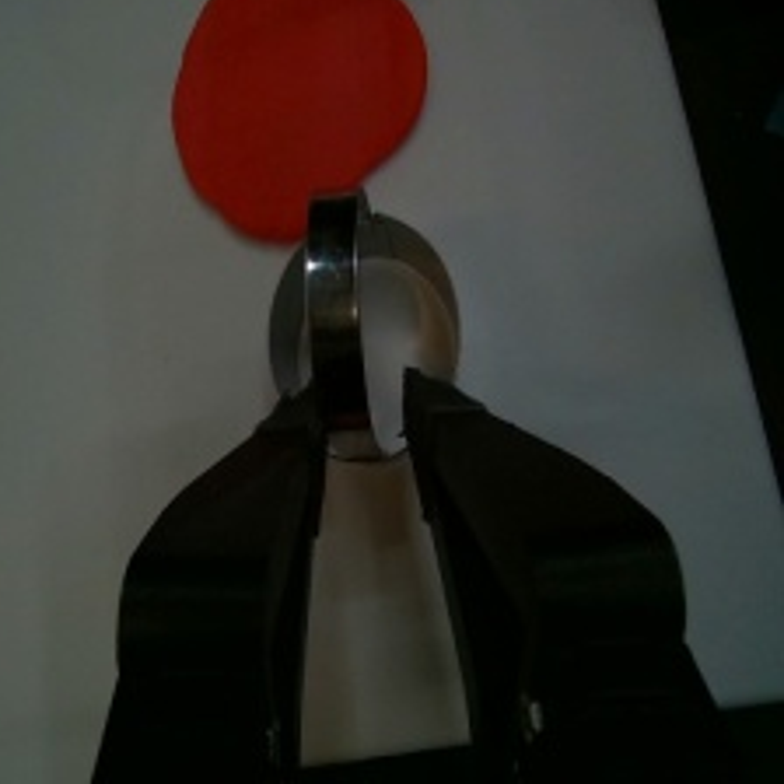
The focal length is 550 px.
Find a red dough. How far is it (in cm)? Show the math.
Pixel: (302, 71)
Opposite edges: (212, 0), (375, 164)
Span in the image = √((375 - 212)² + (164 - 0)²) = 231 px
Actual span ≈ 8.7 cm
Distance = focal length × actual span / span in the image = 550 × 8.7 / 231 = 20.7 cm
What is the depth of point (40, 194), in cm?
23.8
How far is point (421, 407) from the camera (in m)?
0.124
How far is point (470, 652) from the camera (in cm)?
10.3
